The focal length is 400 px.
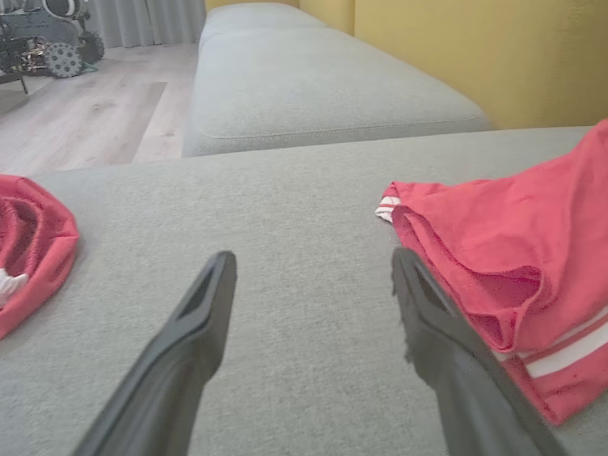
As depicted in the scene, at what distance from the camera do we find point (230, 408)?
204mm

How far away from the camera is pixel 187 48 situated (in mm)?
3214

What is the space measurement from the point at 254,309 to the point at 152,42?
12.229 ft

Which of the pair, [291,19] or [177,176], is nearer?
[177,176]

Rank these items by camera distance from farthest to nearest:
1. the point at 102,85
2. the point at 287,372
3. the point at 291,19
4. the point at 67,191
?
the point at 102,85
the point at 291,19
the point at 67,191
the point at 287,372

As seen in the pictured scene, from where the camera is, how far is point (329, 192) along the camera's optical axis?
374mm

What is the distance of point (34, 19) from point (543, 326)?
10.359 ft

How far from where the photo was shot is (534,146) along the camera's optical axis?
18.02 inches

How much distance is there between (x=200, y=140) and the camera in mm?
657

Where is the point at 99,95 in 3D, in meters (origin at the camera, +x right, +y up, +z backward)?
(-1.077, 0.703, -2.086)

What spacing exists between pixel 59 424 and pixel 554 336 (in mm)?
264

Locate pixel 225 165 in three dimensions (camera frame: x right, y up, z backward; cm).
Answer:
(-8.9, 7.1, -45.0)

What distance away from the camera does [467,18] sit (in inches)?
32.23

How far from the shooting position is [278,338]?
0.777 ft

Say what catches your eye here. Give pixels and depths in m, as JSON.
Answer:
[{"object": "wooden floor", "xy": [61, 112], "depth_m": 1.854}]

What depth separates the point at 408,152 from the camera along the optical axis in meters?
0.45

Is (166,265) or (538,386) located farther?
(166,265)

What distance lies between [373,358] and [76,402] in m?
0.16
